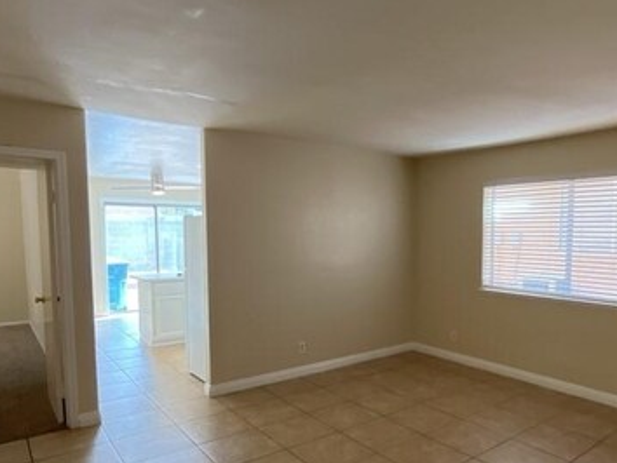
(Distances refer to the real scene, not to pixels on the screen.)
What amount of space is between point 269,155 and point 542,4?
3.19m

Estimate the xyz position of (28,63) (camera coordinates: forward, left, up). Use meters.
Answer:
(2.88, 1.48, 0.89)

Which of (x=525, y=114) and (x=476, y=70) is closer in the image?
(x=476, y=70)

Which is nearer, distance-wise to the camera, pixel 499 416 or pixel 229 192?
pixel 499 416

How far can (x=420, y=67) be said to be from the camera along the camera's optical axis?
264 centimetres

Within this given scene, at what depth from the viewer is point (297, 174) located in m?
4.94

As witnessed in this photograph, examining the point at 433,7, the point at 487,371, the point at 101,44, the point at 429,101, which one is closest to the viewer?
the point at 433,7

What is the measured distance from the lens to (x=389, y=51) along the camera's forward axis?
8.01ft

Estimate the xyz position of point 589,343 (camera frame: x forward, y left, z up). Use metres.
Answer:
(3.90, -2.57, -1.02)

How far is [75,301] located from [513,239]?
13.2 feet

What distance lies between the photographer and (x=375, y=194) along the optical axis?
217 inches

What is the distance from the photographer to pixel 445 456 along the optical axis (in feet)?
9.90

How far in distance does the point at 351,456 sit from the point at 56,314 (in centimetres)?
250

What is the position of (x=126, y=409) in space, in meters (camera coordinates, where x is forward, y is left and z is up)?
(4.22, 1.55, -1.57)

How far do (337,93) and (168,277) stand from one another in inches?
172

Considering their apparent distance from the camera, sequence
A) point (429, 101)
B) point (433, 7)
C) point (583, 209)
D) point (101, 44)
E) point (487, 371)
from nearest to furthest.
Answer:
point (433, 7) → point (101, 44) → point (429, 101) → point (583, 209) → point (487, 371)

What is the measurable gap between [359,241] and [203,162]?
1931 mm

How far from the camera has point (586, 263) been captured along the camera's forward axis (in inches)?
157

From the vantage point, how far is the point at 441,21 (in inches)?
81.9

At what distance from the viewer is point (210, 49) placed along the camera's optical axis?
8.32 feet

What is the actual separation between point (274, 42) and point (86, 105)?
197 centimetres

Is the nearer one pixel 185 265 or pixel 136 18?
pixel 136 18

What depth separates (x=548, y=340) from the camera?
14.0 feet
